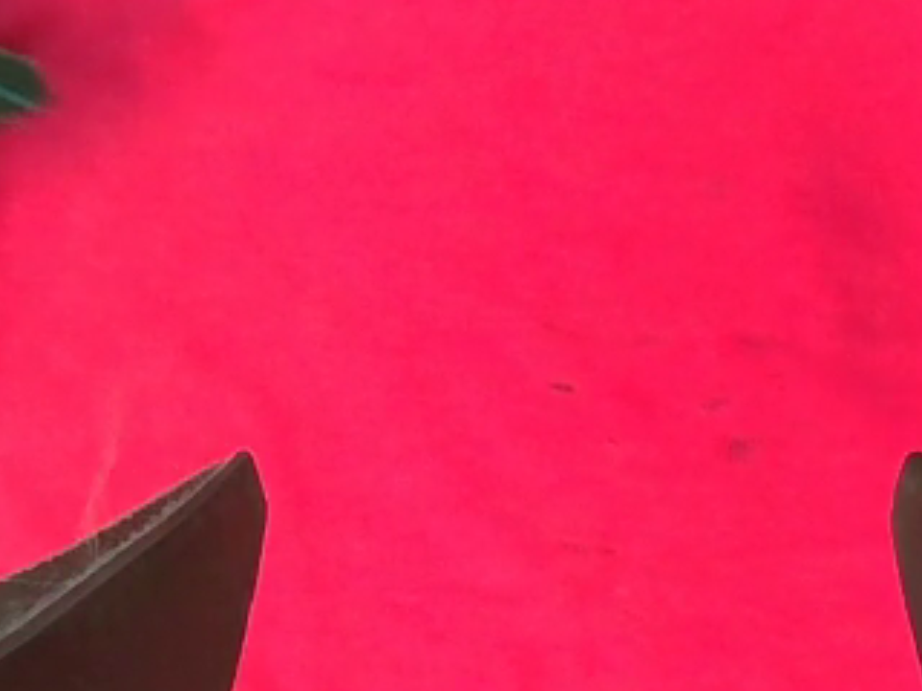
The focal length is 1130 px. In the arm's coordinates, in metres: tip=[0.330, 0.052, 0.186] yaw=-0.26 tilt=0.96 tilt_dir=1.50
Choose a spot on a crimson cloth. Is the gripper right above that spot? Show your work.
Crimson cloth: pixel (646, 87)
Spot straight below the gripper: (740, 451)
Gap right in the picture ≈ -0.025 m
Gap up in the picture ≈ 0.104 m
Picture right, in the arm's axes = (cos(yaw), sin(yaw)) = (cos(-0.26), sin(-0.26)) = (0.966, -0.257)
Picture up, in the arm's axes = (-sin(yaw), cos(yaw)) = (0.257, 0.966)
Move = gap right × picture right + gap up × picture up = -0.025 × (0.966, -0.257) + 0.104 × (0.257, 0.966) = (0.003, 0.107) m
New position = tip + move = (0.330, 0.052) + (0.003, 0.107) = (0.333, 0.159) m
Length of the move = √(0.003² + 0.107²) = 0.107 m
Lined up (within 0.02 m)? 0.107 ≥ 0.02, so no
